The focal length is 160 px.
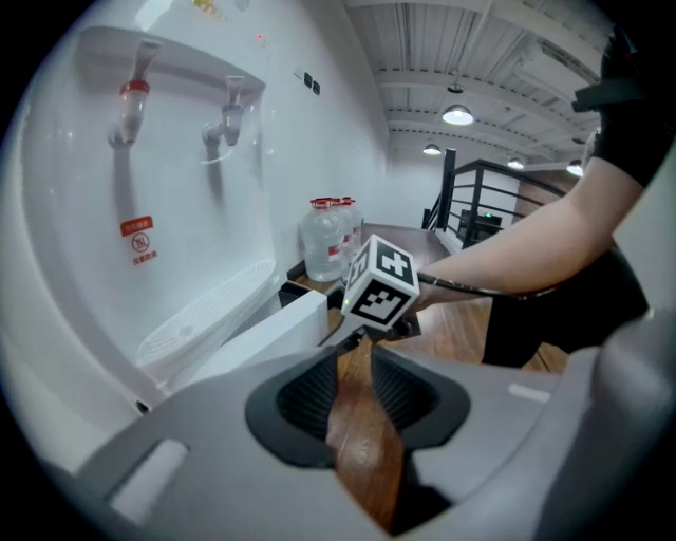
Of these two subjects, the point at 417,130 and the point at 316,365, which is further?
the point at 417,130

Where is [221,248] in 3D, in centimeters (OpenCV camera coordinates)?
(-16.5, -2.8, 18.8)

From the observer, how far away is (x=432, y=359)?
0.075 m

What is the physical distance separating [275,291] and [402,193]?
4528 millimetres

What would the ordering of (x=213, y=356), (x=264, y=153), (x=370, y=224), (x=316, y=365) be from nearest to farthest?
(x=316, y=365), (x=213, y=356), (x=264, y=153), (x=370, y=224)

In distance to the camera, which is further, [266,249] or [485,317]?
[485,317]

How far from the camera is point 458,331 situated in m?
0.602

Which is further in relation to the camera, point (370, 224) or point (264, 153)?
point (370, 224)

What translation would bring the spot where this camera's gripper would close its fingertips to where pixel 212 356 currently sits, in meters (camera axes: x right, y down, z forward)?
(-0.163, 0.053, 0.037)

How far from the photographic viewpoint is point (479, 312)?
0.686 meters

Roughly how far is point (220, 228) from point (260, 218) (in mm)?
66

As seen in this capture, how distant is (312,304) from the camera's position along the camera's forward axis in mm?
259

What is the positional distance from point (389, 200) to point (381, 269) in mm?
4464

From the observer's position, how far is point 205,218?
158 mm

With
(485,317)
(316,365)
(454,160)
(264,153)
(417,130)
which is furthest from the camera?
(417,130)

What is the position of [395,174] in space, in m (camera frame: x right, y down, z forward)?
(1.474, -2.548, 3.818)

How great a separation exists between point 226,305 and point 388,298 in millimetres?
181

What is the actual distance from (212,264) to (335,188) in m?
1.406

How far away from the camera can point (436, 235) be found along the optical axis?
205.5 cm

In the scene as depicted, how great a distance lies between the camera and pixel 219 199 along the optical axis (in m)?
0.169

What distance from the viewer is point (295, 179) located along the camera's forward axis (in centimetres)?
86.1

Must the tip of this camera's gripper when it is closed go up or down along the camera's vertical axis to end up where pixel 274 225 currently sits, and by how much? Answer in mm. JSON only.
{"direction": "up", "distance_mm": 126}

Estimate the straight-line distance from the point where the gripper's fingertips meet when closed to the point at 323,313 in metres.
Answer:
0.169

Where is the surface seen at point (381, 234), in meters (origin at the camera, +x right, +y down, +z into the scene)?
(0.549, -0.469, 2.077)

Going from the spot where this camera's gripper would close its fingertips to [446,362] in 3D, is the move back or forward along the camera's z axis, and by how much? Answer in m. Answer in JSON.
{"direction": "back", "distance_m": 0.041}

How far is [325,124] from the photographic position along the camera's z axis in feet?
3.293

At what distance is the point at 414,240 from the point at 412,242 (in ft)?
0.310
